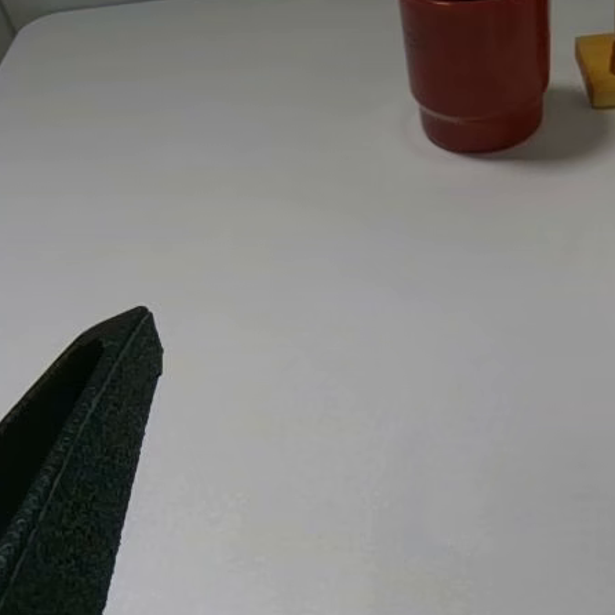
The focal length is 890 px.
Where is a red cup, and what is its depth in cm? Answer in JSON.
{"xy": [457, 90], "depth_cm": 46.3}
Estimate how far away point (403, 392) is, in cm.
37.5
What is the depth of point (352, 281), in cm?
42.3
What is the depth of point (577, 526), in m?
0.32
